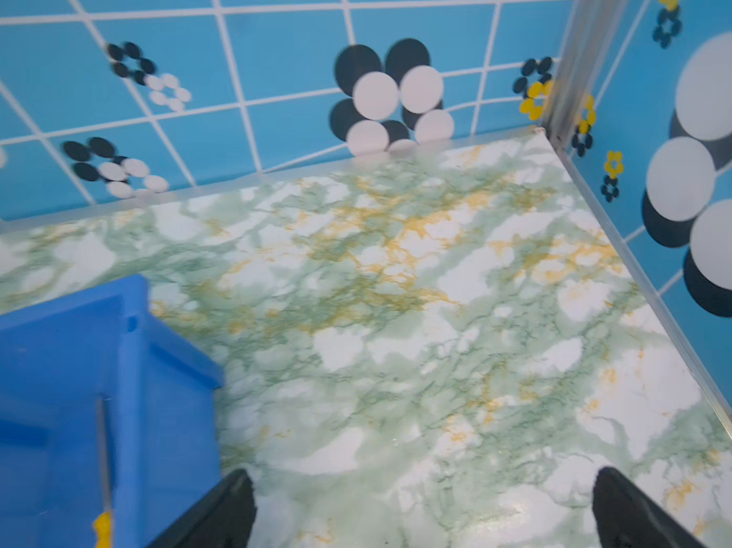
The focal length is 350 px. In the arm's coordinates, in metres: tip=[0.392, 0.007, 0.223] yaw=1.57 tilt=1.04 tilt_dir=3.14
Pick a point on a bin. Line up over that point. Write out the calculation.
Bin: pixel (1, 395)
Where the gripper would land: (405, 512)
Error right in the image ≈ -0.288 m
Error up in the image ≈ 0.067 m
Image right, in the arm's axes = (cos(yaw), sin(yaw)) = (cos(1.57), sin(1.57)) = (0.001, 1.000)
Image up, in the arm's axes = (-sin(yaw), cos(yaw)) = (-1.000, 0.001)
Move = error right × image right + error up × image up = -0.288 × (0.001, 1.000) + 0.067 × (-1.000, 0.001) = (-0.067, -0.288) m
Target = tip + move = (0.392, 0.007) + (-0.067, -0.288) = (0.325, -0.281) m
Distance to move = √((-0.067)² + (-0.288)²) = 0.296 m
Lined up to begin with (within 0.02 m)? 0.296 ≥ 0.02, so no
